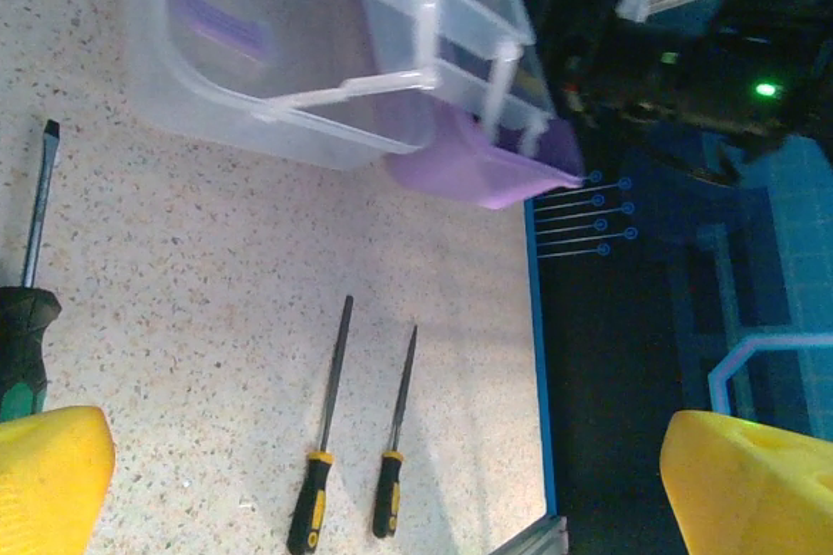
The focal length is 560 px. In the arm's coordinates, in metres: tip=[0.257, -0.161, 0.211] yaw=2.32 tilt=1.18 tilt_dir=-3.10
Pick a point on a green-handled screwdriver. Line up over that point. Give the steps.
Green-handled screwdriver: pixel (9, 382)
Spot straight below the gripper: left of the image
Gap right in the image: about 0.017 m
Gap up in the image: about 0.013 m
Image right, in the arm's axes = (cos(yaw), sin(yaw)) = (cos(2.32), sin(2.32)) = (-0.681, 0.732)
Image up, in the arm's axes = (-sin(yaw), cos(yaw)) = (-0.732, -0.681)
Move = gap right * image right + gap up * image up = 0.017 * (-0.681, 0.732) + 0.013 * (-0.732, -0.681) = (-0.021, 0.004) m
Target = tip + move = (0.257, -0.161) + (-0.021, 0.004) = (0.236, -0.157) m
Length of the move = sqrt((-0.021)^2 + 0.004^2) = 0.021 m
Lined up before the move (within 0.02 m)? 0.021 >= 0.02, so no
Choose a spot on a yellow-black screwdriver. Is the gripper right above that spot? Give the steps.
Yellow-black screwdriver: pixel (388, 484)
Spot straight below the gripper: left of the image
Gap right in the image: about 0.296 m
Gap up in the image: about -0.049 m
Image right, in the arm's axes = (cos(yaw), sin(yaw)) = (cos(2.32), sin(2.32)) = (-0.681, 0.732)
Image up, in the arm's axes = (-sin(yaw), cos(yaw)) = (-0.732, -0.681)
Move = gap right * image right + gap up * image up = 0.296 * (-0.681, 0.732) + (-0.049) * (-0.732, -0.681) = (-0.166, 0.250) m
Target = tip + move = (0.257, -0.161) + (-0.166, 0.250) = (0.091, 0.089) m
Length of the move = sqrt((-0.166)^2 + 0.250^2) = 0.300 m
Lined up (within 0.02 m)? 0.300 >= 0.02, so no
